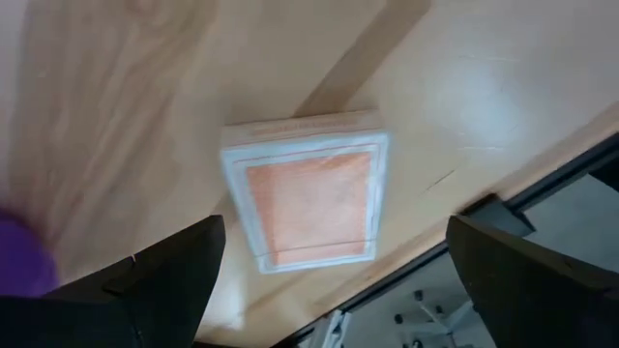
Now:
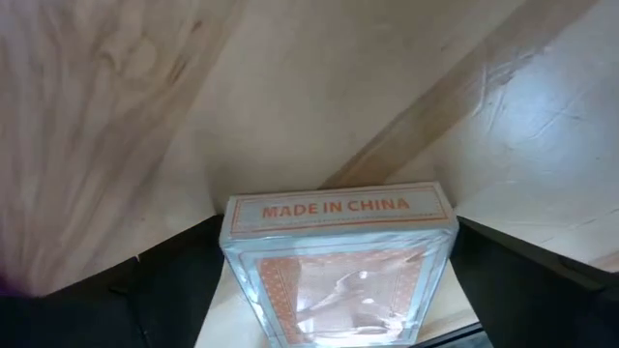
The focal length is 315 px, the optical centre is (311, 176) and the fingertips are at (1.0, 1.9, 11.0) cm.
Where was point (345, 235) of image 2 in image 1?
[310, 142]
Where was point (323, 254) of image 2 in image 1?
[295, 161]
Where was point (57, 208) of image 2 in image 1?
[83, 144]
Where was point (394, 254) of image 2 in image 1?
[347, 159]
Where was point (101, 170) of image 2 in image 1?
[124, 107]
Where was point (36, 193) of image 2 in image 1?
[67, 130]
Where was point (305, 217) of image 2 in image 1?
[281, 133]
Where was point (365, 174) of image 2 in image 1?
[323, 104]
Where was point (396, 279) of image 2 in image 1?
[352, 184]
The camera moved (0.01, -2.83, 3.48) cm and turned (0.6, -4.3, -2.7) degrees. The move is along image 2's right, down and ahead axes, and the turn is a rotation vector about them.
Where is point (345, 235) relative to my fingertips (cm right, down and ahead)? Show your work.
In image 1: (310, 142)
Lens distortion: small
Corrected for the turn = (310, 142) rotated by (-0.6, 4.3, 2.7) degrees = (335, 146)
Shift in y = 146 - 235 = -89 px
Pixels from centre = 146 - 176 = -30 px
Depth = (focal length × move down - pixels from centre × move ahead) / shift = (315 × (-2.83) - (-30) × 3.48) / (-89) = (-891.45 - (-104.4)) / (-89) = -787.05 / (-89) = 8.8 cm
Right of the camera = (x - centre x) × depth / focal length = (345 - 311) × 8.8 / 315 = 0.9 cm
Down from the camera = (y - centre y) × depth / focal length = (235 - 176) × 8.8 / 315 = 1.6 cm
Offset = (right, down, depth) - fingertips = (0.9, 1.6, 8.8) - (1.0, 1.9, 11.0) = (-0.1, -0.3, -2.2) cm
Between the fingers? yes
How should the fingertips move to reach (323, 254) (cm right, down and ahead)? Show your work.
In image 1: (295, 161)
Lens distortion: small
Corrected for the turn = (295, 161) rotated by (-0.6, 4.3, 2.7) degrees = (319, 164)
Shift in y = 164 - 254 = -90 px
Pixels from centre = 164 - 176 = -12 px
Depth = (focal length × move down - pixels from centre × move ahead) / shift = (315 × (-2.83) - (-12) × 3.48) / (-90) = (-891.45 - (-41.76)) / (-90) = -849.69 / (-90) = 9.4 cm
Right of the camera = (x - centre x) × depth / focal length = (323 - 311) × 9.4 / 315 = 0.4 cm
Down from the camera = (y - centre y) × depth / focal length = (254 - 176) × 9.4 / 315 = 2.3 cm
Offset = (right, down, depth) - fingertips = (0.4, 2.3, 9.4) - (1.0, 1.9, 11.0) = (-0.6, 0.4, -1.6) cm
Between the fingers? yes
